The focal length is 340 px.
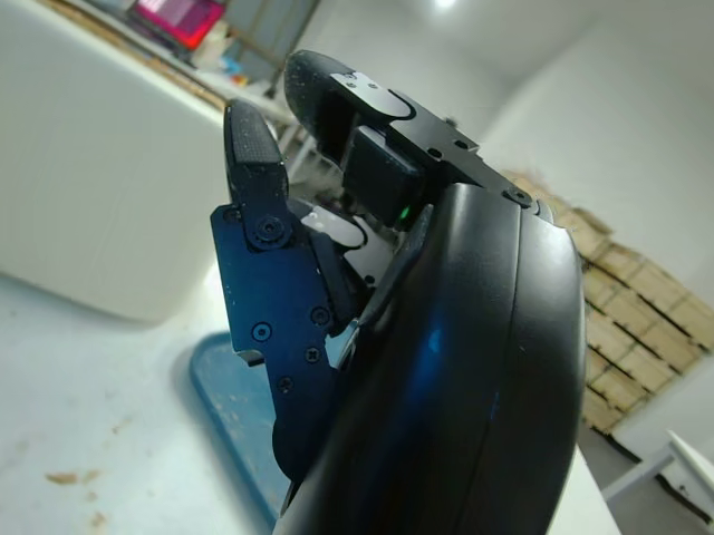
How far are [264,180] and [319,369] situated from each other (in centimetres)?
4.7

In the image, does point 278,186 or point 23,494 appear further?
point 23,494

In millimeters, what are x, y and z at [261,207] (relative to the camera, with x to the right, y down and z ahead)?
(-21, -14, 82)

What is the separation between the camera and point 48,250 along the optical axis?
0.687 feet

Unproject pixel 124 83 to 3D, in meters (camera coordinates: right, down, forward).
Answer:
(-0.118, -0.096, 0.176)

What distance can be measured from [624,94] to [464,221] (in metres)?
3.85

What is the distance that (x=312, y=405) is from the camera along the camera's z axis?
0.07 meters

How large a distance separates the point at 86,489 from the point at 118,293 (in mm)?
121

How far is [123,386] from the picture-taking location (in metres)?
0.21

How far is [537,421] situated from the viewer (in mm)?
52

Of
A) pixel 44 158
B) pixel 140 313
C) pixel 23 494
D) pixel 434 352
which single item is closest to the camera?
pixel 434 352

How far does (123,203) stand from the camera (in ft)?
0.68

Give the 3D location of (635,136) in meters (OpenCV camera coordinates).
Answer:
(2.456, -1.086, 2.828)

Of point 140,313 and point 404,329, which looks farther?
point 140,313

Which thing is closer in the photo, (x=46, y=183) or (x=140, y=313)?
(x=46, y=183)

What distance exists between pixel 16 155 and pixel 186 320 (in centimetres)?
15.8

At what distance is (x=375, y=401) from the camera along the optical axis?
5.5cm

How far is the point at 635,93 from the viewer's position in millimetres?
2757

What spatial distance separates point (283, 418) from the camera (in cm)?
7.2

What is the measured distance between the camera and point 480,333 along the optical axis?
0.06 meters

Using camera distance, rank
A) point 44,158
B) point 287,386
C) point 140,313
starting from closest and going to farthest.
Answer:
point 287,386 < point 44,158 < point 140,313

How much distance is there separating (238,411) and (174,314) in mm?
90

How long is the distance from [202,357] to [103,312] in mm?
77
